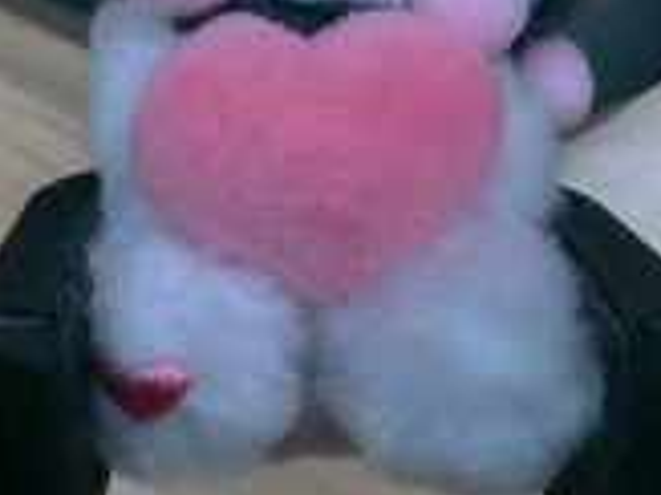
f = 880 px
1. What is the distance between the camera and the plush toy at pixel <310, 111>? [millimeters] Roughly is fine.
about 64mm
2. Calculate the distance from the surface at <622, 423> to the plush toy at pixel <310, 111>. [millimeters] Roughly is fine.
about 39mm
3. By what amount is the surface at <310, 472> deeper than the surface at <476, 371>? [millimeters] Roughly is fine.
about 112mm
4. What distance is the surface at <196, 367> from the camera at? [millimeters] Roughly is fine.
about 70mm
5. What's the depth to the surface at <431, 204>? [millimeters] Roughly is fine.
about 67mm
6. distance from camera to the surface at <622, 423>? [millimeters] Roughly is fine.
about 79mm
